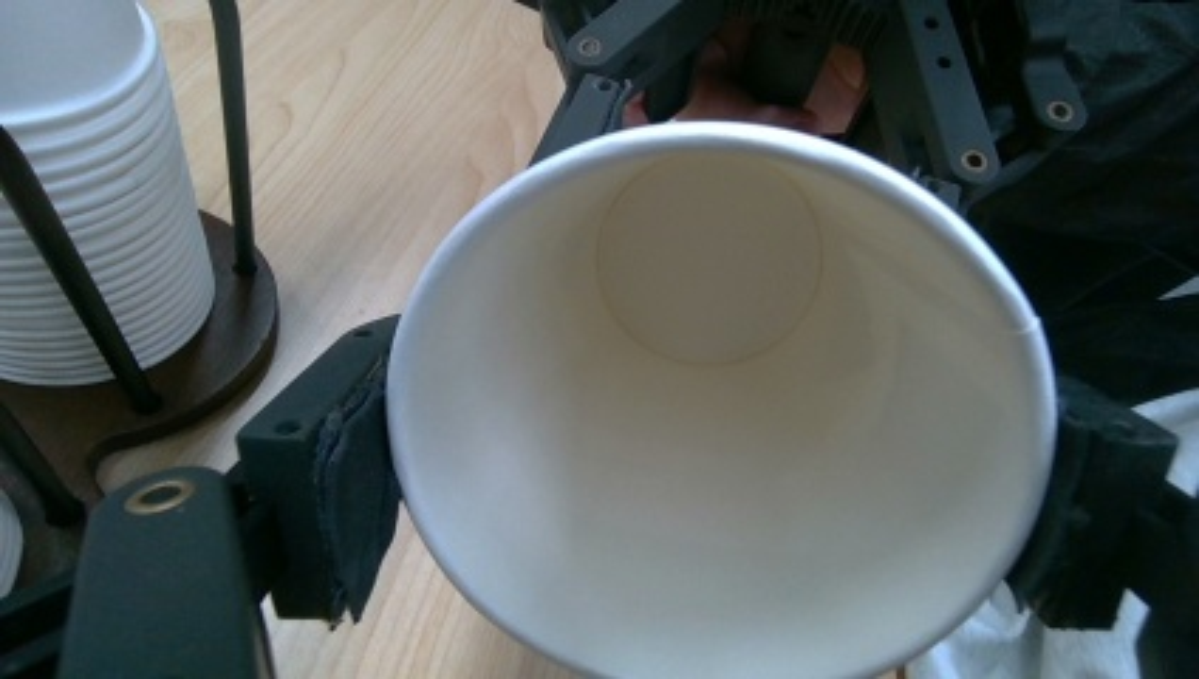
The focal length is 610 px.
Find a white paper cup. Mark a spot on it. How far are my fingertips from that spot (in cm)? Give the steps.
Where the fingertips would meet: pixel (655, 374), depth ≈ 11.2 cm
White paper cup: pixel (773, 521), depth ≈ 8.6 cm
Ahead = object depth - fingertip depth = 8.6 - 11.2 = -2.6 cm
Right of the fingertips ≈ 1.4 cm
Down from the fingertips ≈ 1.9 cm
Distance = sqrt(ahead^2 + right^2 + down^2) = sqrt((-2.6)^2 + 1.4^2 + 1.9^2) = 3.5 cm
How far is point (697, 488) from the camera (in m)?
0.093
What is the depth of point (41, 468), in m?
0.152
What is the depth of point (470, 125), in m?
0.357
